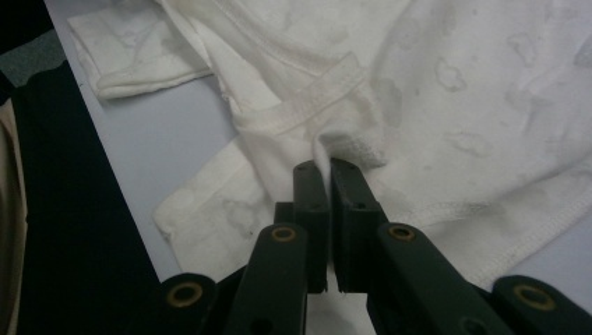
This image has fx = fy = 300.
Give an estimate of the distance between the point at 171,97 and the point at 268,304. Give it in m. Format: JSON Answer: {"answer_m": 0.153}
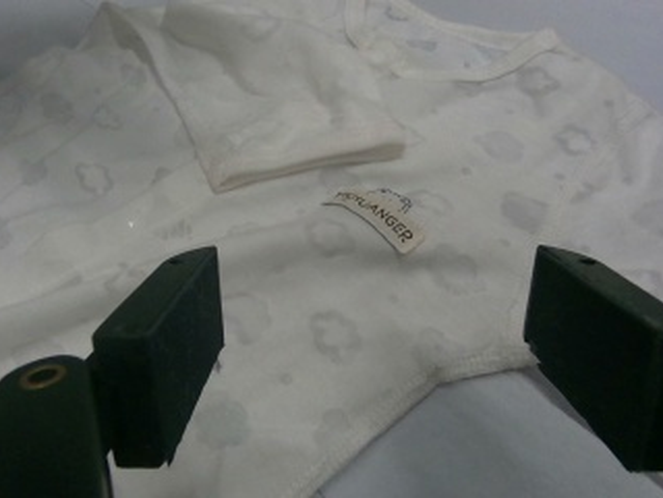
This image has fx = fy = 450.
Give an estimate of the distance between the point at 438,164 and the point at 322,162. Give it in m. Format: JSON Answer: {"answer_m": 0.046}
